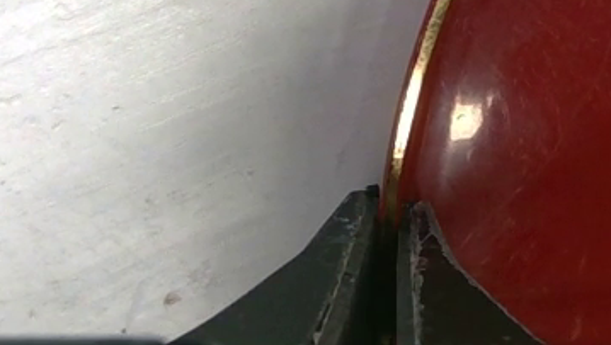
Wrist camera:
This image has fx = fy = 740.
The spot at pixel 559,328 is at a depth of 16.6 cm.
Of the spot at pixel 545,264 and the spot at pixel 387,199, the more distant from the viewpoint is the spot at pixel 545,264.
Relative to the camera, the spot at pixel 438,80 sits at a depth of 14.4 cm.
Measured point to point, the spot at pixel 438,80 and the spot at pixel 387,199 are 2.7 cm apart.
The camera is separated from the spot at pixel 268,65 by 14.1 cm.
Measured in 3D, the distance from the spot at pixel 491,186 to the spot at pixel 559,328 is 4.1 cm.
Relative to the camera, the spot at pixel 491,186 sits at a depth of 15.3 cm.
